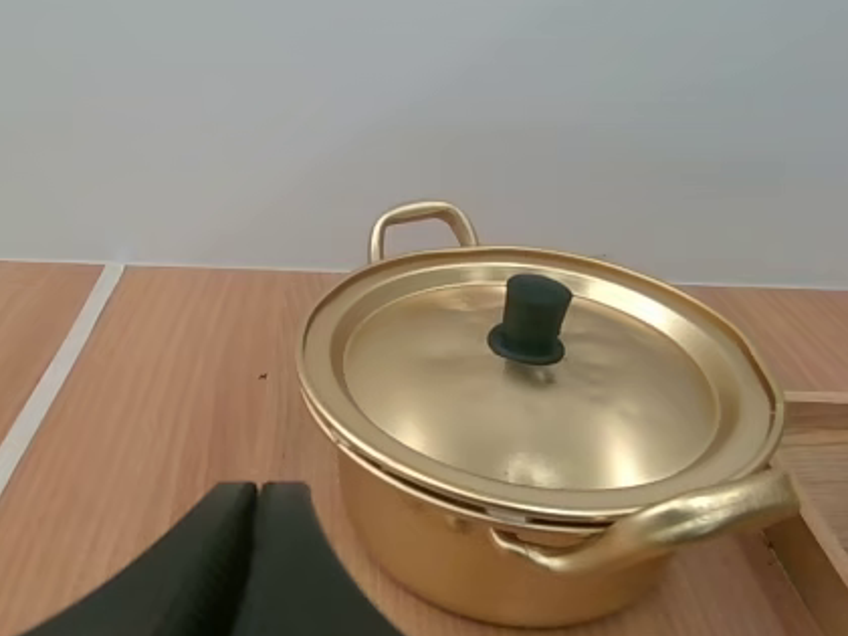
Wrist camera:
In the sentence 'the pot at <544, 418> is ___ than the lid knob', which word makes the sentence false, smaller or bigger? smaller
If both were moved onto an empty tray, which would take up less of its surface, the lid knob or the pot at <544, 418>? the lid knob
